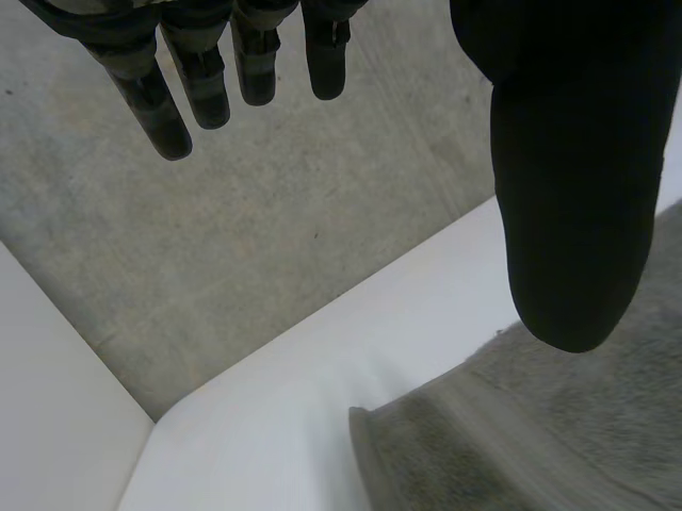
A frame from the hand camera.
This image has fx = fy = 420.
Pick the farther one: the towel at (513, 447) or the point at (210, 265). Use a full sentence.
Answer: Between the towel at (513, 447) and the point at (210, 265), the more distant from the lens is the point at (210, 265).
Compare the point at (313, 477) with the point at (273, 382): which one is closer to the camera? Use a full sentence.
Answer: Of the point at (313, 477) and the point at (273, 382), the one in front from the camera's view is the point at (313, 477).
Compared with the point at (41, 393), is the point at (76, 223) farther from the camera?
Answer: yes
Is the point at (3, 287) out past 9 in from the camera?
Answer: yes
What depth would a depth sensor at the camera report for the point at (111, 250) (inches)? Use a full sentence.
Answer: The point at (111, 250) is at a depth of 22.9 in.
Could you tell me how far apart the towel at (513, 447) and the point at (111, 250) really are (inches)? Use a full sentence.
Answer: The real-world distance between the towel at (513, 447) and the point at (111, 250) is approximately 21.9 in.
